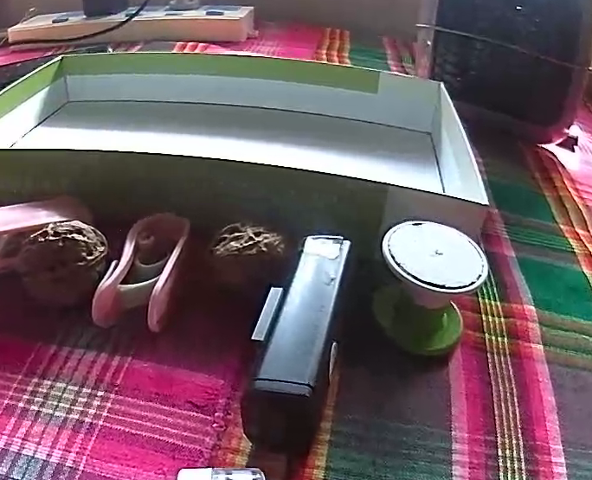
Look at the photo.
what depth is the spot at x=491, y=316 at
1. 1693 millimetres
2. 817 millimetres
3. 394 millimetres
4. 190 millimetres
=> 4.
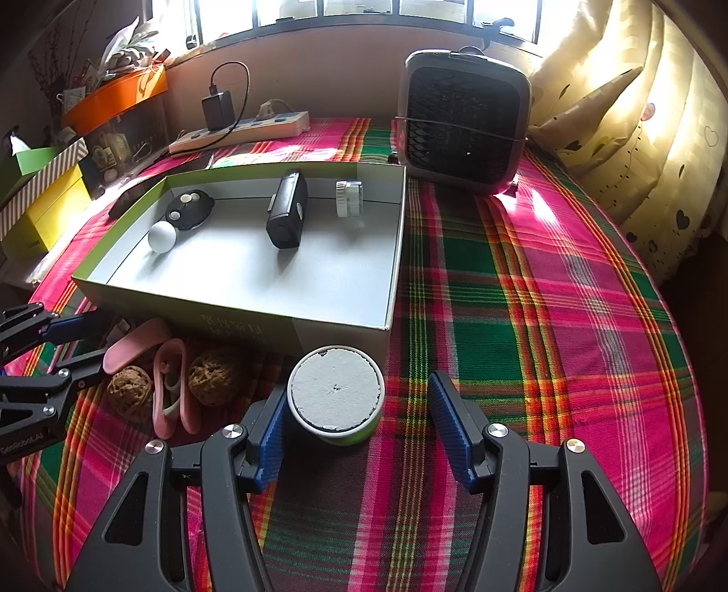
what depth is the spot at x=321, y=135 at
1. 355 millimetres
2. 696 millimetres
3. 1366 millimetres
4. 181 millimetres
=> 1.
